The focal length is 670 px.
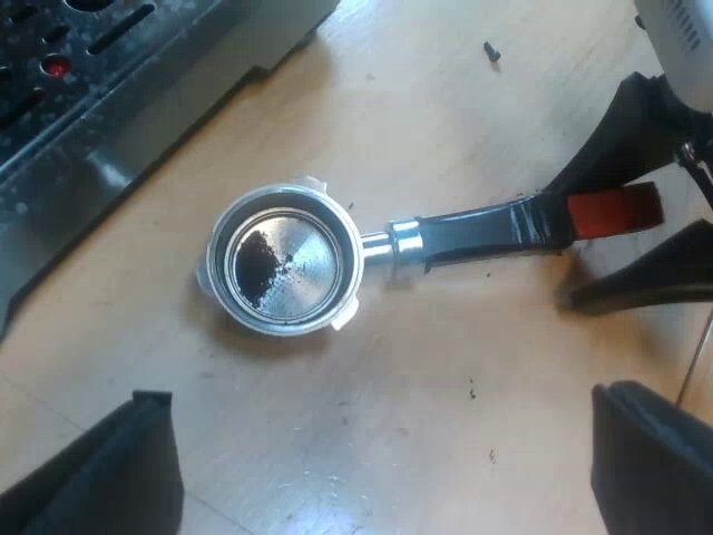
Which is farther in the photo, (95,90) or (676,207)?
(676,207)

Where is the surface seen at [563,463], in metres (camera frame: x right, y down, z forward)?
(0.082, 0.075, 0.284)

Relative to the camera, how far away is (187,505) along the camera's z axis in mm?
246

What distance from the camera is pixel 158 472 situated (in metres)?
0.109

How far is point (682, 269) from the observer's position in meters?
0.260

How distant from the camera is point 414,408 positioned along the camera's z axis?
0.282m

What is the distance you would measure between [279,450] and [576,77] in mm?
277

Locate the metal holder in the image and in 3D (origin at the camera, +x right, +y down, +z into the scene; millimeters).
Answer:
(292, 268), at (-30, -7, 279)

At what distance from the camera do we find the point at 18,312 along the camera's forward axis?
0.265 meters

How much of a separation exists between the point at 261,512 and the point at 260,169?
0.155 m

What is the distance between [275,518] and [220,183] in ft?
0.494

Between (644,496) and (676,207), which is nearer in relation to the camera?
(644,496)

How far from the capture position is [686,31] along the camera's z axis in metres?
0.199

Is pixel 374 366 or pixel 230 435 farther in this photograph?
pixel 374 366

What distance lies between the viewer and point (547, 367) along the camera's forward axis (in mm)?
304

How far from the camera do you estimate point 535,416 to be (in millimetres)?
291

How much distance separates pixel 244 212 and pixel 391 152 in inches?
3.97

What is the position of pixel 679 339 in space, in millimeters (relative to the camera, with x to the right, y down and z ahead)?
(149, 26, 325)
